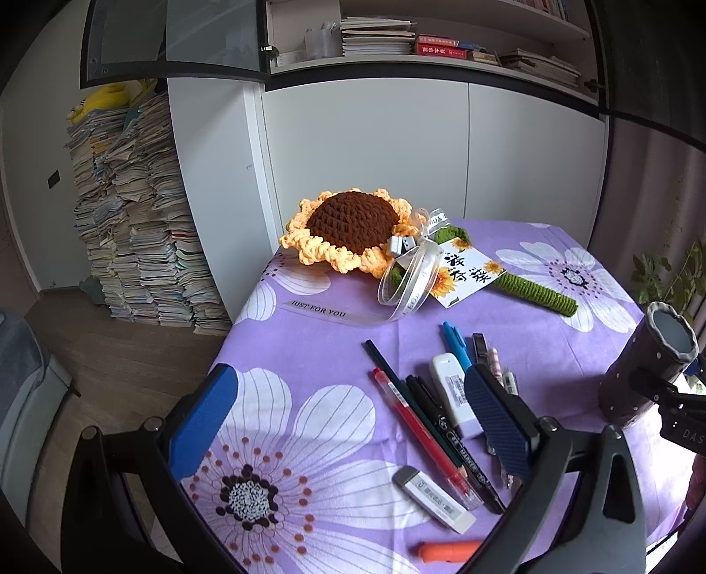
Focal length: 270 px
[request] How much distance separates the camera from the red pen located at [419, 431], in m? Answer in a sentence.
[reply] It's 0.172 m away.
[request] what is distance of the black marker located at [459, 446] to the camera
I need it in m. Answer in a sentence.
[reply] I'd say 0.157 m.
[request] Need the closer of the white eraser located at [435, 499] and the blue pen located at [457, 345] to the camera. Tell me briefly.
[reply] The white eraser, by the look of it.
[request] Range to the correction tape located at [455, 400], in m? Tell me briefly.
[reply] Maybe 0.182 m.
[request] Which is further off, the surface at [262, 92] or the surface at [499, 179]? Tell me briefly.
[reply] the surface at [499, 179]
[request] What's the depth of the card located at [463, 274] in this frame, in m? Answer in a sentence.
[reply] Its depth is about 0.297 m.
[request] State how much farther from the camera the surface at [276, 105] is than the crocheted sunflower located at [353, 230]. I need it in m. Tell me briefly.
[reply] Close to 0.206 m.
[request] How much deeper does the surface at [339, 303] sit in the image than the surface at [386, 375], in m? Tell me briefly.
[reply] About 0.091 m.
